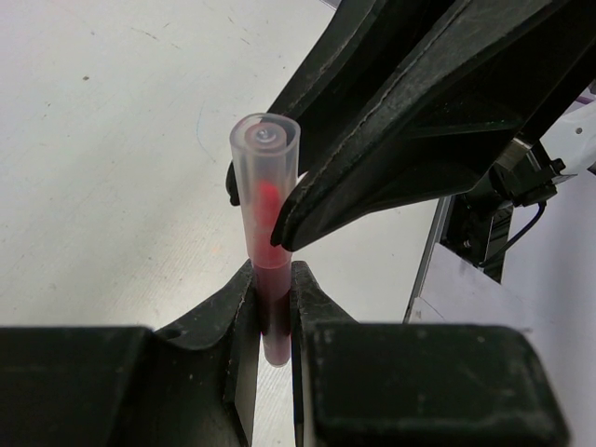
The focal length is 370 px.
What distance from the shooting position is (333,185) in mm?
90

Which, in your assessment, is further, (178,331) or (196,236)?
(196,236)

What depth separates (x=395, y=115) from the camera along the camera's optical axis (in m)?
0.085

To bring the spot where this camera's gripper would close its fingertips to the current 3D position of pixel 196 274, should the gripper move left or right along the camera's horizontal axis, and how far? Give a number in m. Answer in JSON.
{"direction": "left", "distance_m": 0.095}

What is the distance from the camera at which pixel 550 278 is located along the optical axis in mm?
567

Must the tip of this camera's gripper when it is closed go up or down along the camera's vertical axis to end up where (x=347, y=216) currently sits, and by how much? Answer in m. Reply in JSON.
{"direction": "up", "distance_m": 0.020}

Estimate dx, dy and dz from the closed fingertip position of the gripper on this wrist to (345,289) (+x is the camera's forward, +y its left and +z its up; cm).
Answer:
(29.0, -7.1, -5.8)

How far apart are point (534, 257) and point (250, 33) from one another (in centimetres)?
56.3

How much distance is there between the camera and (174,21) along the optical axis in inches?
20.09

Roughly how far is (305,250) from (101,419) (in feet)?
1.348

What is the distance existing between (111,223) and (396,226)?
13.88 inches

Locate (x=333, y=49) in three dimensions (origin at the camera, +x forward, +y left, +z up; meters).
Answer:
(0.093, -0.011, 0.045)

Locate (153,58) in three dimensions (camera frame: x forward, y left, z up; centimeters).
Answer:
(47.4, 18.0, 22.1)

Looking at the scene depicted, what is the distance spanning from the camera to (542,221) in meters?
0.610

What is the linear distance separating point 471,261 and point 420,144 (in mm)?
464

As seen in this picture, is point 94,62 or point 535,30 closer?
point 535,30

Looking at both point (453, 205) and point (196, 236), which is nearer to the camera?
point (196, 236)

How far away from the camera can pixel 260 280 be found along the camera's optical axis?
0.362 feet

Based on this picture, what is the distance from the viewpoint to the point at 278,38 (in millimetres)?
566

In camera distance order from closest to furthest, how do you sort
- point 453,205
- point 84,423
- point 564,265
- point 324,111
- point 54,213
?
point 84,423 < point 324,111 < point 54,213 < point 453,205 < point 564,265

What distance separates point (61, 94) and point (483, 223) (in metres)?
0.588

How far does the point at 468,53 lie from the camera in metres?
0.081

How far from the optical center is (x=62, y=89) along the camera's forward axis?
1.368ft

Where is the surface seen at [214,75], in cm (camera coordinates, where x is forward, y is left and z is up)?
(49.6, 10.4, 20.6)

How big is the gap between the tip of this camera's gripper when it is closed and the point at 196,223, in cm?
28.0

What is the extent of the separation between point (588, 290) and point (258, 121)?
711mm

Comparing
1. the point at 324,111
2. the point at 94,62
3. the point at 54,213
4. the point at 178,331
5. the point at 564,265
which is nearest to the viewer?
the point at 178,331
